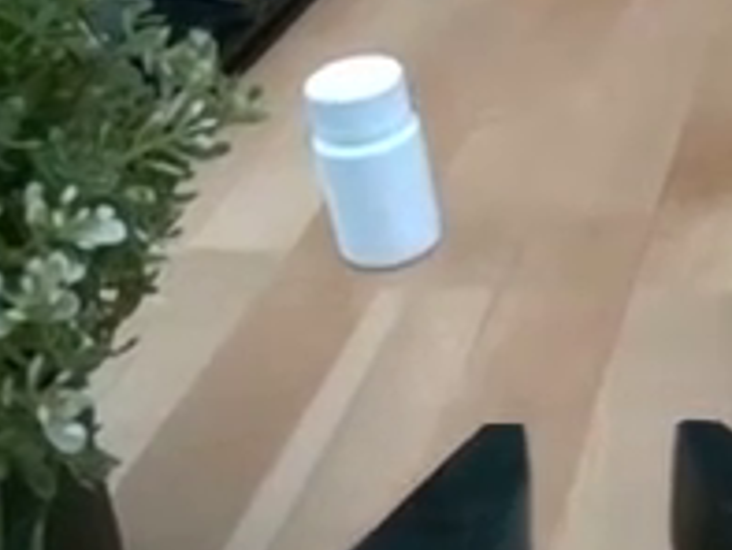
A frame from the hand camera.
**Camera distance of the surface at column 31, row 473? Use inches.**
Approx. 9.3 in.

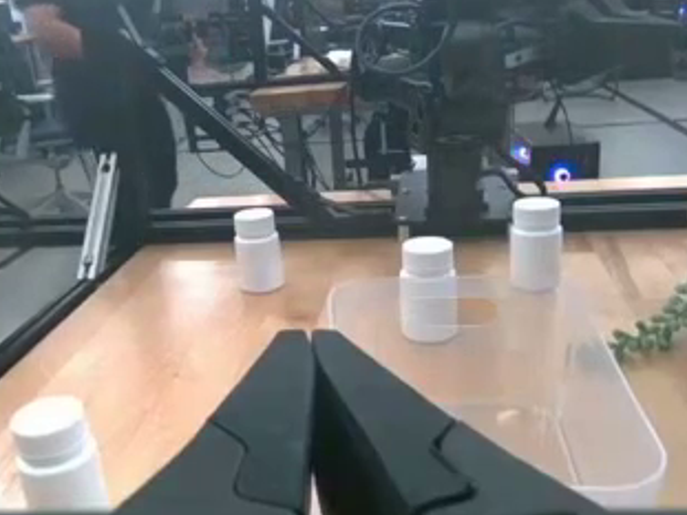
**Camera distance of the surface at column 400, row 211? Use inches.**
Approx. 30.1 in.

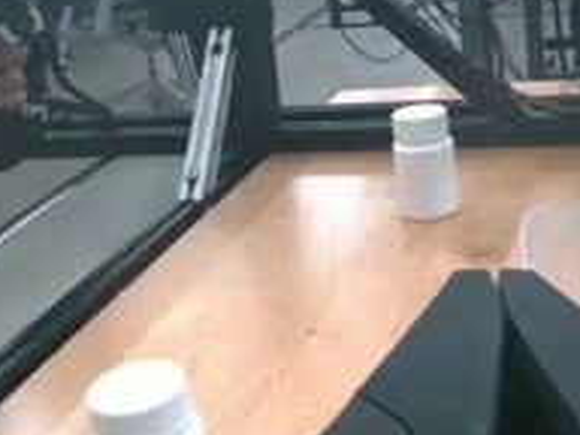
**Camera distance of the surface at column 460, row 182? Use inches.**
Approx. 27.4 in.

